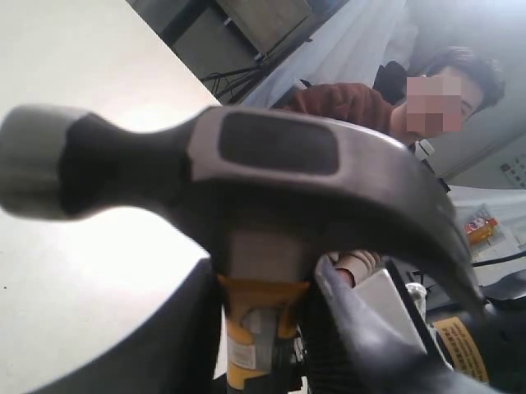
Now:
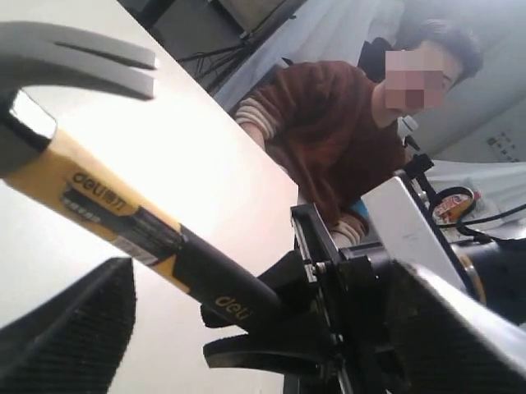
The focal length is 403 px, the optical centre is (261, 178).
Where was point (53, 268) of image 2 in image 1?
[83, 282]
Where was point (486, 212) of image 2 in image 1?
[502, 239]
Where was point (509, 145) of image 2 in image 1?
[522, 172]
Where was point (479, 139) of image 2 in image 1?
[493, 165]
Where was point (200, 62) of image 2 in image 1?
[216, 83]
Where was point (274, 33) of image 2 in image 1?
[291, 55]
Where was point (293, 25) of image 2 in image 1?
[310, 48]
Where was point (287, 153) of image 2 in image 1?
hidden
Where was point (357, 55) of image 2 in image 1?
[372, 78]
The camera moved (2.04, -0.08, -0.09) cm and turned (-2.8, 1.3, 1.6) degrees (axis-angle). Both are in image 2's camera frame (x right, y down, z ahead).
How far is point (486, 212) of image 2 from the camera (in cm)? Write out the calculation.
In image 1: (502, 239)
Lens distortion: small
With the camera's turn undone = (502, 239) rotated by (2.8, -1.3, -1.6) degrees = (490, 212)
Disparity in x = 490 - 486 = 4 px, too small to triangulate
Depth by eye ≈ 211.7 cm
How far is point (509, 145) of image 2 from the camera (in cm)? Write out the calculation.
In image 1: (522, 172)
Lens distortion: small
With the camera's turn undone = (522, 172) rotated by (2.8, -1.3, -1.6) degrees = (509, 145)
Disparity in x = 509 - 509 = 0 px, too small to triangulate
Depth by eye ≈ 468.8 cm
